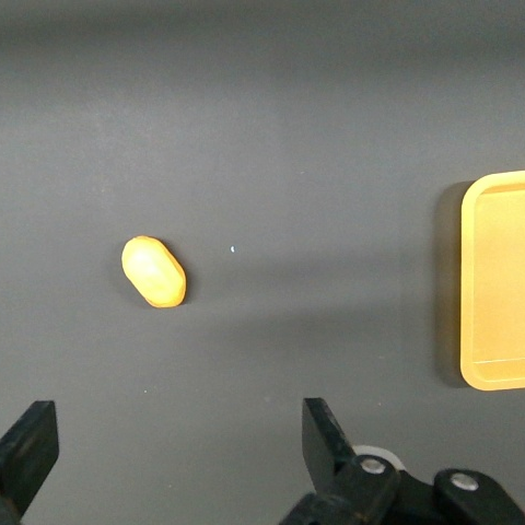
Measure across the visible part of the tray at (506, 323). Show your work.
Actual size ≈ 26.4 cm
Edge pixels: (507, 173), (507, 388)
Size in pixels = 388 - 173 = 215 px
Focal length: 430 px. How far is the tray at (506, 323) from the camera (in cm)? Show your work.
Distance = focal length · actual size / size in pixels = 430 · 26.4 / 215 = 52.8 cm
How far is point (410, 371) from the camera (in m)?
0.55
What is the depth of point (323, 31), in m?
0.47
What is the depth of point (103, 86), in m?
0.49
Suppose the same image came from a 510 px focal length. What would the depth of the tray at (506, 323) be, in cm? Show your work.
Distance = focal length · actual size / size in pixels = 510 · 26.4 / 215 = 62.6 cm
